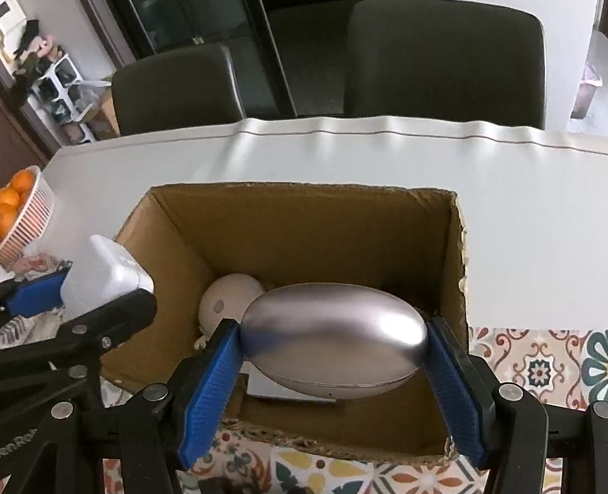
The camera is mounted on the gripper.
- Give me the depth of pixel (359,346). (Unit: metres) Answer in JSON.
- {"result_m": 0.096}
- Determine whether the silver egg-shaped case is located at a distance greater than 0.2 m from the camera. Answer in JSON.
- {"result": false}
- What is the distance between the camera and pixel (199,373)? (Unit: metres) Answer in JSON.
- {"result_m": 0.085}
